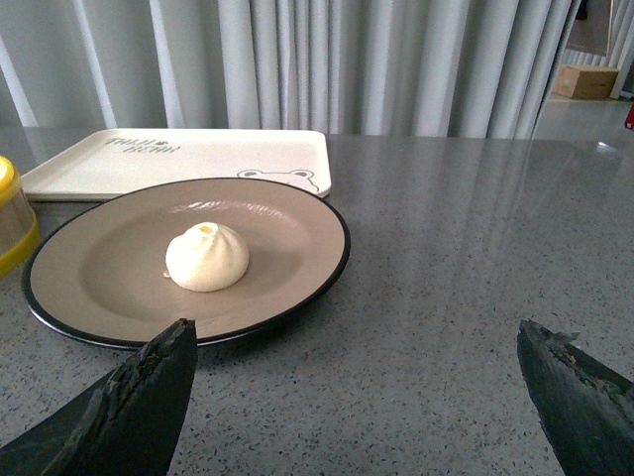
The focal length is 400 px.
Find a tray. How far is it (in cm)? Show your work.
Pixel: (115, 163)
Edges: (38, 166), (327, 161)
Span in pixels = √((327 - 38)² + (166 - 161)²) = 289 px
True span ≈ 39.0 cm
Distance = focal length · true span / span in pixels = 400 · 39.0 / 289 = 54.0 cm
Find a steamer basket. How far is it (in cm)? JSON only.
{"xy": [18, 223], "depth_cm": 34.9}
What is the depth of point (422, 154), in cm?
63.0
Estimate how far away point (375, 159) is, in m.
0.607
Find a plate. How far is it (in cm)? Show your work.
Pixel: (95, 285)
Edges: (24, 271), (347, 254)
Span in pixels = √((347 - 24)² + (271 - 254)²) = 323 px
True span ≈ 21.2 cm
Distance = focal length · true span / span in pixels = 400 · 21.2 / 323 = 26.3 cm
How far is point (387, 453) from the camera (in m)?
0.200
